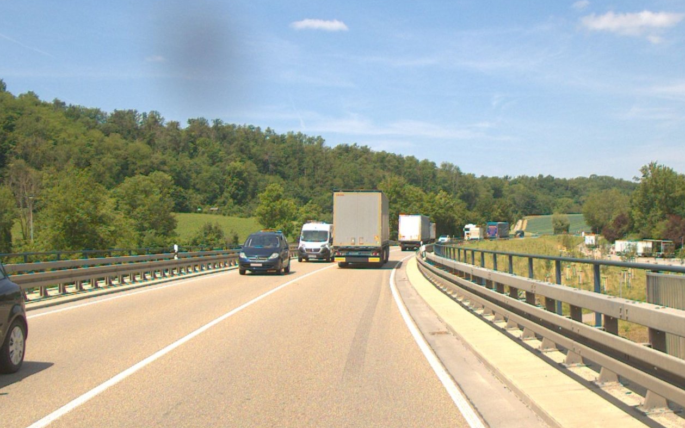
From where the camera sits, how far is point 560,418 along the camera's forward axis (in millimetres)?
7116

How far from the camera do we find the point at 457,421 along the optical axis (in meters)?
7.27

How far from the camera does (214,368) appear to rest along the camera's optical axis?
32.9 ft

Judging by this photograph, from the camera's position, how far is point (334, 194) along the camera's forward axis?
45.0m

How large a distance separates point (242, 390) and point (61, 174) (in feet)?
236

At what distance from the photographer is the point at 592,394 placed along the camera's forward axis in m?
7.82

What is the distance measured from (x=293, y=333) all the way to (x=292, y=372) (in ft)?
13.5

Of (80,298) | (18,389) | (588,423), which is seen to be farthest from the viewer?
(80,298)

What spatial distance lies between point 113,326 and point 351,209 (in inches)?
1199

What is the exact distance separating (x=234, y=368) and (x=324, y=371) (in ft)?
3.54

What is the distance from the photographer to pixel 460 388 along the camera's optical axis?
895cm

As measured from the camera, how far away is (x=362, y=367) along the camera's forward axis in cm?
1025

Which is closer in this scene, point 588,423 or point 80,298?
point 588,423

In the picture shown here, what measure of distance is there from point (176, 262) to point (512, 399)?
27677mm

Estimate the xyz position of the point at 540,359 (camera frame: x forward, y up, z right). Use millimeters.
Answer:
(10093, -1610, 2286)

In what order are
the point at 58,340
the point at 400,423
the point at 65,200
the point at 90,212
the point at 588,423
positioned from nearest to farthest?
the point at 588,423
the point at 400,423
the point at 58,340
the point at 65,200
the point at 90,212

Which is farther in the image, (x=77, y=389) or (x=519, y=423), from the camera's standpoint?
(x=77, y=389)

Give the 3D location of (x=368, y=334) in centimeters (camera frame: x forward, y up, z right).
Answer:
(1391, -183, 41)

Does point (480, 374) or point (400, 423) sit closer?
point (400, 423)

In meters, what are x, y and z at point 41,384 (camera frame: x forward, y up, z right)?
(9.06, -1.67, -3.09)

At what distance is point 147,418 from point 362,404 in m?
1.94

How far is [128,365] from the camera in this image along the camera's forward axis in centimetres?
1032

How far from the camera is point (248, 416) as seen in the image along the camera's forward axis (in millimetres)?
7438
